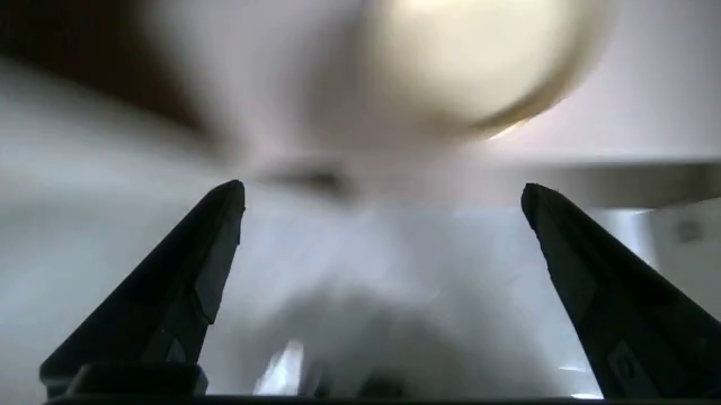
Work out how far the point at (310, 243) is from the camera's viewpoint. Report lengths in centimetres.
approximately 78.3 cm

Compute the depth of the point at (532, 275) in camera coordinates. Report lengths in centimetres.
approximately 64.1 cm

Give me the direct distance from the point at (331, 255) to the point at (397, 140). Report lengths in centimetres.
approximately 49.7 cm

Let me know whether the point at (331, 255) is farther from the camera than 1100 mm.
no

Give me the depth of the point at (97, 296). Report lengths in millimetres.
approximately 678 mm

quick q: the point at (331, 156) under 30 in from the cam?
yes

